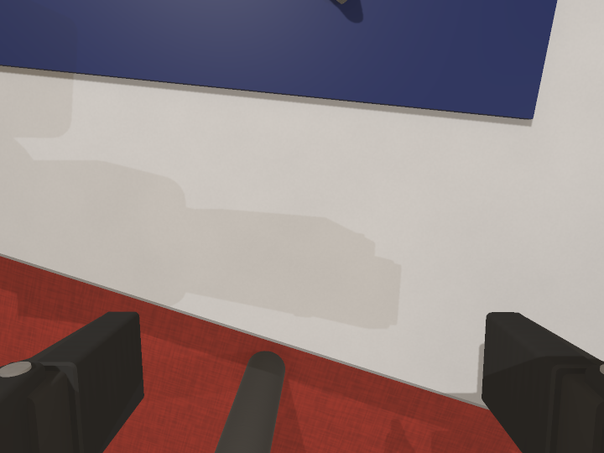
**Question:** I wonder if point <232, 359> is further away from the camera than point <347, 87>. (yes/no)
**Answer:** yes

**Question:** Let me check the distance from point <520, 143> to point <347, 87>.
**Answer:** ~5.5cm

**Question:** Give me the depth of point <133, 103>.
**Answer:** ~12.7cm

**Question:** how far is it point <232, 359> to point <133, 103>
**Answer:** ~89.4cm

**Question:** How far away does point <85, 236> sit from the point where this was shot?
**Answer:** ~13.6cm

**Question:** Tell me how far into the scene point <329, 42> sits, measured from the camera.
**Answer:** ~11.8cm

